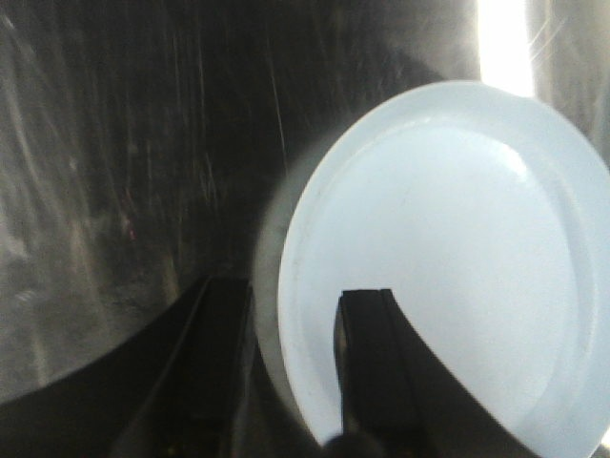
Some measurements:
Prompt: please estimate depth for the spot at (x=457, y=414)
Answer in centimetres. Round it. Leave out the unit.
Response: 7

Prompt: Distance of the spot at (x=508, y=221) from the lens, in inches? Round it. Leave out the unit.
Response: 9

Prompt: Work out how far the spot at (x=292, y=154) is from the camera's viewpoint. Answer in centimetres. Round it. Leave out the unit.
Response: 20

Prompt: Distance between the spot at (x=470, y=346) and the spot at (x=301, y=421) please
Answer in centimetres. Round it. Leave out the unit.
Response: 9

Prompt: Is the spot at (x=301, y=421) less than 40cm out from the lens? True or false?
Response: true

